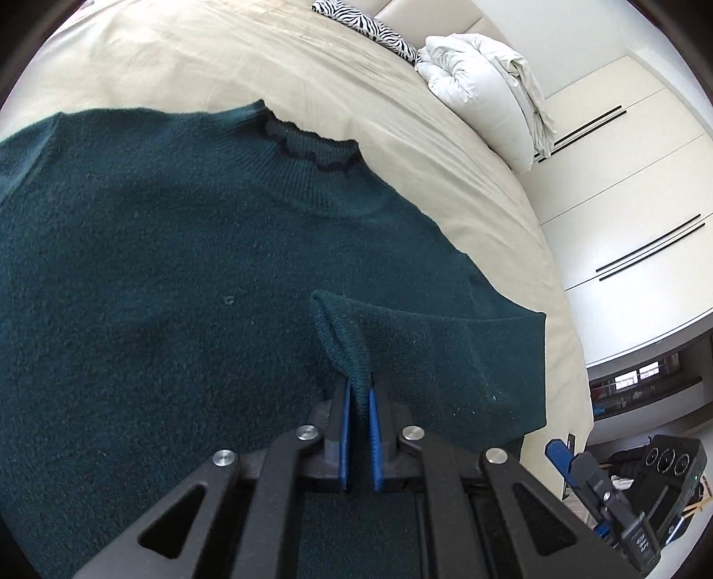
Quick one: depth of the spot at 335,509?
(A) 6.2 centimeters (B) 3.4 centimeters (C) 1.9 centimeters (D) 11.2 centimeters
D

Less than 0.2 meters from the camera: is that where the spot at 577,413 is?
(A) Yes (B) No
B

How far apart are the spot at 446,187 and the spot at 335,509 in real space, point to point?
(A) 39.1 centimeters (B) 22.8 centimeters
A

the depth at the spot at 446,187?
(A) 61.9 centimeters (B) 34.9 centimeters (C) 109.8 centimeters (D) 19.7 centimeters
B

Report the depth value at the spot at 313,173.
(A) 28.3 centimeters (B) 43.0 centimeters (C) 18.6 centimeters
C

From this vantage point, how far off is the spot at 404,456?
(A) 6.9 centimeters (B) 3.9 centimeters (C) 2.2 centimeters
A

